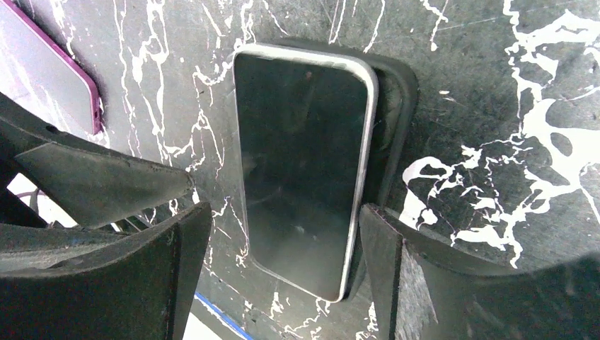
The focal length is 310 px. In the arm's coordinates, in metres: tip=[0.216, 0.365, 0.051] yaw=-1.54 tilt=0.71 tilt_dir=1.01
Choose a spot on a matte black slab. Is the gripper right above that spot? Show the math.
Matte black slab: pixel (397, 106)
Spot straight below the gripper: (301, 195)
Error right in the image ≈ 0.040 m
Error up in the image ≈ 0.052 m
Image right, in the arm's axes = (cos(yaw), sin(yaw)) = (cos(-1.54), sin(-1.54)) = (0.031, -1.000)
Image up, in the arm's axes = (-sin(yaw), cos(yaw)) = (1.000, 0.031)
Move = error right * image right + error up * image up = 0.040 * (0.031, -1.000) + 0.052 * (1.000, 0.031) = (0.053, -0.038) m
Goal = tip + move = (0.216, 0.365) + (0.053, -0.038) = (0.269, 0.327) m
Distance to move = sqrt(0.053^2 + (-0.038)^2) = 0.065 m
Lined up (within 0.02 m)? 0.065 >= 0.02, so no
